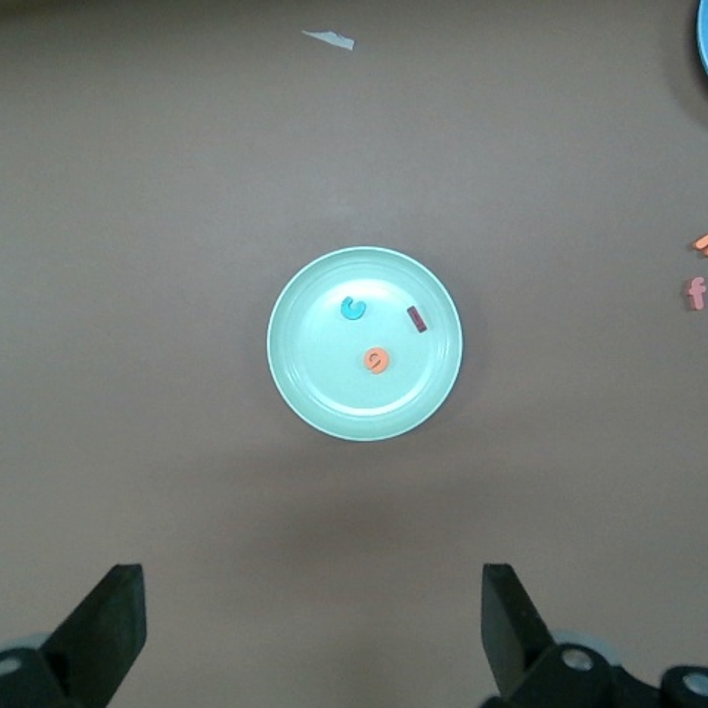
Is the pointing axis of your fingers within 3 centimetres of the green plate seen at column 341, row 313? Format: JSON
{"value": false}
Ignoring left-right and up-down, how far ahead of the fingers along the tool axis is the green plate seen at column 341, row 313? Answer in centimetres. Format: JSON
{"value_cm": 43.8}
